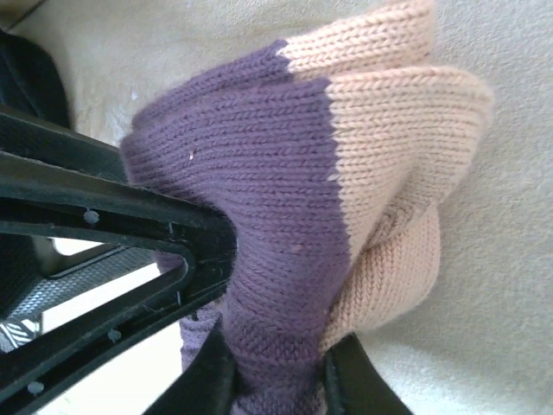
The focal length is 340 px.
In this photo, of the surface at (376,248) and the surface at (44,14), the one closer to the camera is the surface at (376,248).
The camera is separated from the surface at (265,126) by 62 mm.
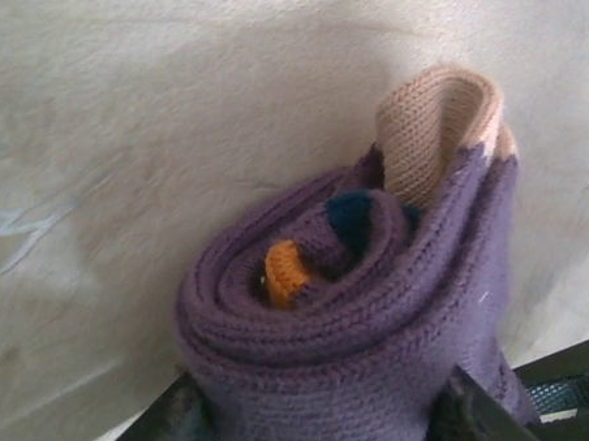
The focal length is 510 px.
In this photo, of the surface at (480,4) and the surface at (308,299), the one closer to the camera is the surface at (308,299).
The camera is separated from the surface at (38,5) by 69 mm.
